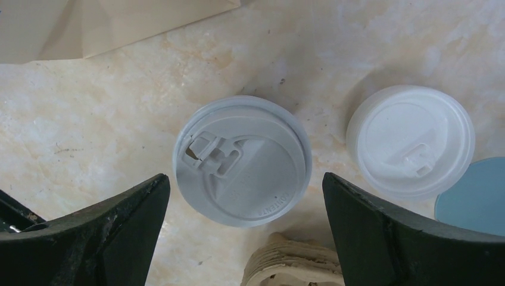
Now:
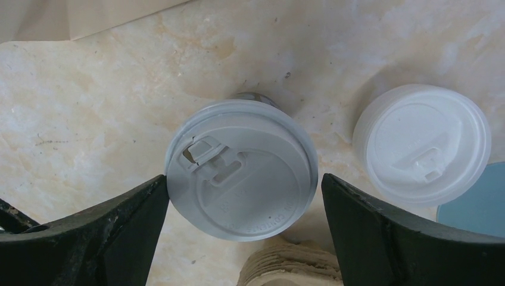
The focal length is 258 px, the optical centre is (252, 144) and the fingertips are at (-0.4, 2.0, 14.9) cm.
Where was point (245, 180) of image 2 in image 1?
[246, 167]
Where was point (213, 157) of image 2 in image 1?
[213, 151]
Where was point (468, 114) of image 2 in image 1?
[453, 111]
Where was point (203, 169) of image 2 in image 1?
[207, 164]
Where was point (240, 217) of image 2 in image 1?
[248, 202]
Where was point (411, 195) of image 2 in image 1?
[402, 189]
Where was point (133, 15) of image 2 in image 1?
[141, 33]
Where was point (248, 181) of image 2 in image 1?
[248, 167]
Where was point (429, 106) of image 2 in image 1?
[415, 105]
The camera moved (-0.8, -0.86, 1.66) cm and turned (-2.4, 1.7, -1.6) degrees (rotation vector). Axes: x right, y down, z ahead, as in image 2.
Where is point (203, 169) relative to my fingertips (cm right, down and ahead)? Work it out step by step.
Same point in image 1: (207, 164)
Lens distortion: small
Without the rotation = (207, 164) rotated by (2.4, -1.7, 1.6) degrees = (199, 152)
Shift in y = 152 − 169 = -17 px
Pixels from centre = 152 − 144 = 8 px
Depth = (focal length × move down − pixels from centre × move ahead) / shift = (258 × (-0.86) − 8 × 1.66) / (-17) = (-221.88 − 13.28) / (-17) = -235.16 / (-17) = 13.8 cm
Right of the camera = (x − centre x) × depth / focal length = (203 − 252) × 13.8 / 258 = -2.6 cm
Down from the camera = (y − centre y) × depth / focal length = (169 − 144) × 13.8 / 258 = 1.3 cm
From the fingertips = (right, down, depth) − fingertips = (-2.6, 1.3, 13.8) − (-0.4, 2.0, 14.9) = (-2.2, -0.7, -1.1) cm
Between the fingers? maybe
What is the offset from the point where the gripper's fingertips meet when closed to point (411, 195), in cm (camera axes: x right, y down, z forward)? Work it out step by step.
Same point in image 1: (402, 189)
Lens distortion: small
Without the rotation = (402, 189) rotated by (2.4, -1.7, 1.6) degrees = (390, 181)
Shift in x = 390 − 411 = -21 px
Pixels from centre = 390 − 252 = 138 px
Depth = (focal length × move right − pixels from centre × move ahead) / shift = (258 × (-0.8) − 138 × 1.66) / (-21) = (-206.4 − 229.08) / (-21) = -435.48 / (-21) = 20.7 cm
Right of the camera = (x − centre x) × depth / focal length = (411 − 252) × 20.7 / 258 = 12.8 cm
Down from the camera = (y − centre y) × depth / focal length = (195 − 144) × 20.7 / 258 = 4.1 cm
From the fingertips = (right, down, depth) − fingertips = (12.8, 4.1, 20.7) − (-0.4, 2.0, 14.9) = (13.2, 2.1, 5.8) cm
Between the fingers? no
